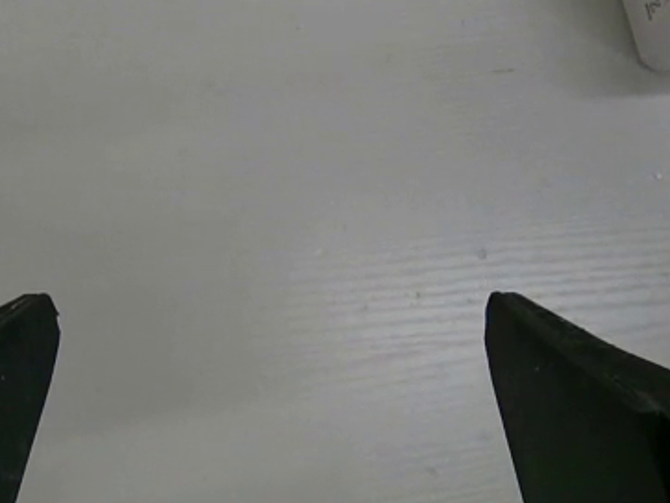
Depth comparison between the point at (13, 380) and the point at (600, 56): which is farther? Reply in plain English. Given the point at (13, 380) and the point at (600, 56), the farther one from the lens is the point at (600, 56).
How much distance separates the camera from the point at (89, 224) in centimetres? No need to be exact. Reply in plain English. The estimated depth of the point at (89, 224) from the camera is 29 centimetres.
the point at (337, 466) further from lens than the point at (508, 128) No.
I want to know how far the point at (99, 243) is from the camera. I need it in centimetres. No need to be exact. Reply in plain English. From the lens, the point at (99, 243) is about 29 centimetres away.
What's the as-the-crow-flies distance from the point at (69, 21) to the point at (600, 56) in centimetres? No need to be exact. Reply in plain English. The 3D distance between the point at (69, 21) and the point at (600, 56) comes to 25 centimetres.
Find the depth of the point at (69, 21). I need it in centimetres. No need to be exact. Reply in plain English. The camera depth at the point at (69, 21) is 32 centimetres.
Distance of the point at (89, 224) relative to the point at (508, 128) in centimetres? No need to be exact. Reply in plain English. The direct distance between the point at (508, 128) and the point at (89, 224) works out to 19 centimetres.
